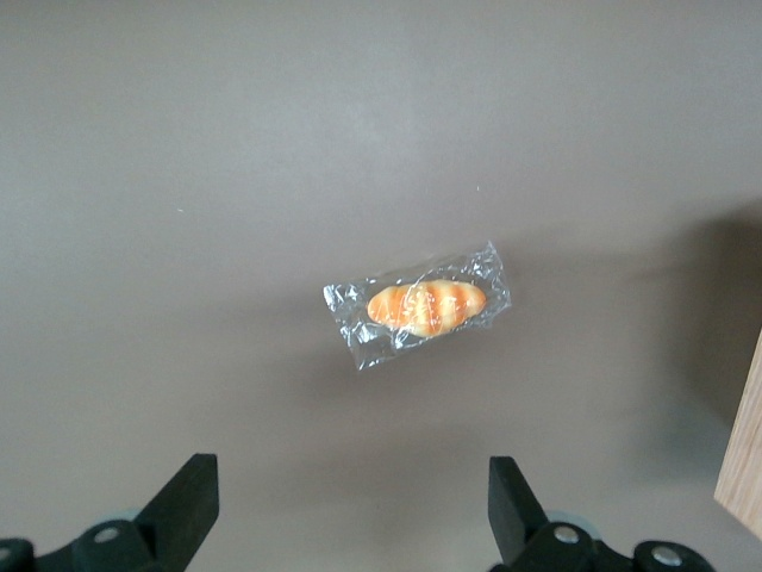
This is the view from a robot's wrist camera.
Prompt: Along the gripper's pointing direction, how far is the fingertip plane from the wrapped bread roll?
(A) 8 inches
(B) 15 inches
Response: B

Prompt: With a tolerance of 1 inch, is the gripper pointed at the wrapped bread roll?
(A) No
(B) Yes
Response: A

